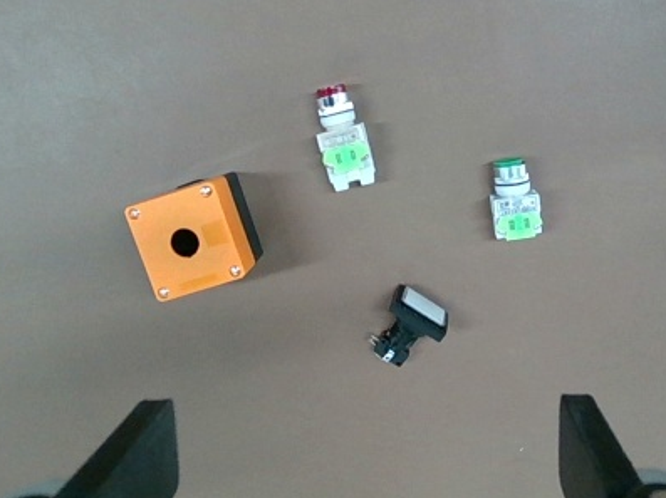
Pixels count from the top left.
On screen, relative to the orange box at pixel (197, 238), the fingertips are lower.
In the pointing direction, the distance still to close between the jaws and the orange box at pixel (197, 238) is 33 cm.
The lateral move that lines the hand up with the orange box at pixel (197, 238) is 15 cm to the left.
